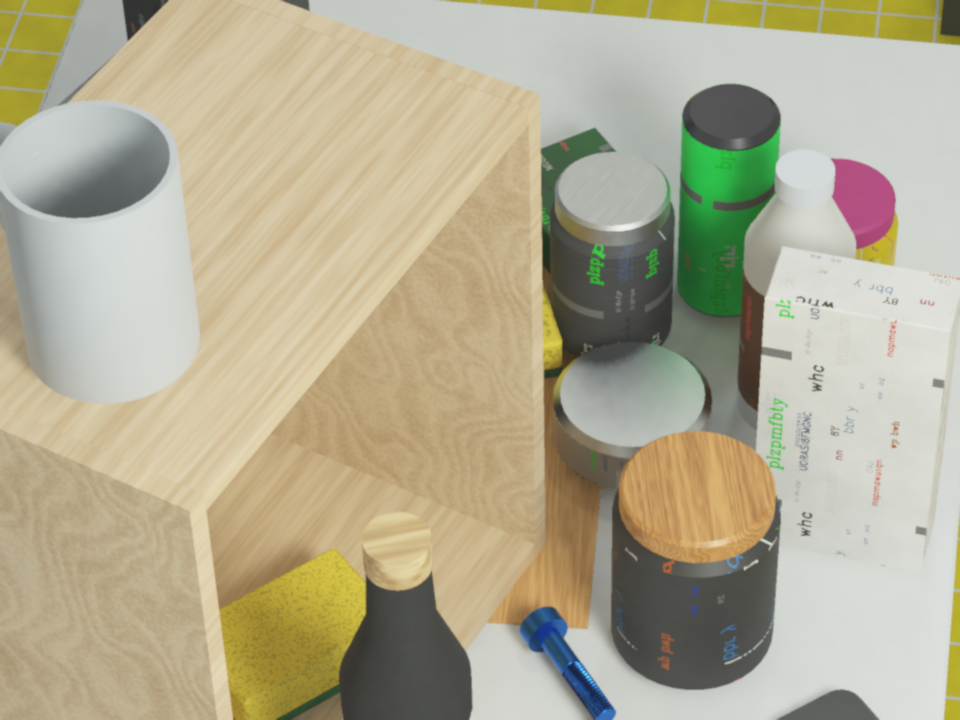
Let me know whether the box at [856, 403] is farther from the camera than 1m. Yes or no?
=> Yes
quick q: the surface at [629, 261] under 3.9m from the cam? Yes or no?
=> Yes
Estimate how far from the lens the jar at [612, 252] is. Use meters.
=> 1.68
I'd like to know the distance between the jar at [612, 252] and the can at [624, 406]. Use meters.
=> 0.08
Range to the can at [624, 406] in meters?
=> 1.68
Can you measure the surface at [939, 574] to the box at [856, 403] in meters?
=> 0.13
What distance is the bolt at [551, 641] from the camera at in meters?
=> 1.59
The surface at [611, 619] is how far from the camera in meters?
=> 1.60
